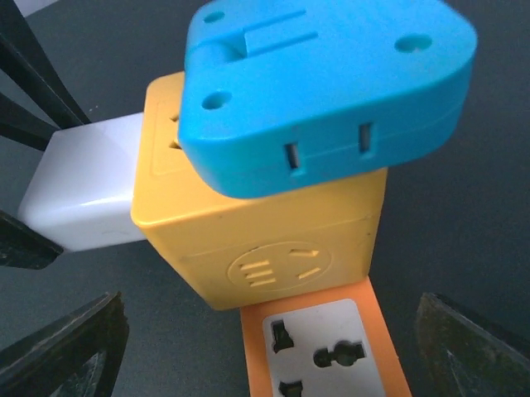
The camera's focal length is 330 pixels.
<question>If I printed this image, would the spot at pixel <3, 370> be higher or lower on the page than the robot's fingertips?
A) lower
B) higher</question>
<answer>A</answer>
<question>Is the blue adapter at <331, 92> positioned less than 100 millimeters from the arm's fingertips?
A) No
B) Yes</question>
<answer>B</answer>
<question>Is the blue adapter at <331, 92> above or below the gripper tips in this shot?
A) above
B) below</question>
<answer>A</answer>
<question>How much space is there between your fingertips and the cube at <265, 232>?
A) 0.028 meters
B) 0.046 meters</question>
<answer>A</answer>
